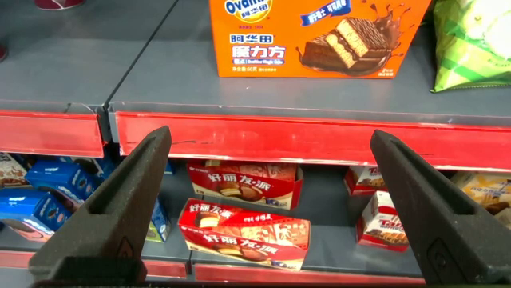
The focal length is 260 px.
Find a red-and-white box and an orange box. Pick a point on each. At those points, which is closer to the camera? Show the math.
Red-and-white box: pixel (261, 238), depth ≈ 47.5 cm
Orange box: pixel (283, 38), depth ≈ 23.6 cm
Compare the depths: 23.6 < 47.5
Answer: orange box
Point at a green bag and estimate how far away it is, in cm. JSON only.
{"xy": [473, 21], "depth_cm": 23.2}
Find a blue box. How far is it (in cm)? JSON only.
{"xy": [34, 214], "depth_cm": 48.4}
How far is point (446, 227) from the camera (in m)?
0.073
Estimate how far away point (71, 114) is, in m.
0.234
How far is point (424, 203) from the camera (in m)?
0.083
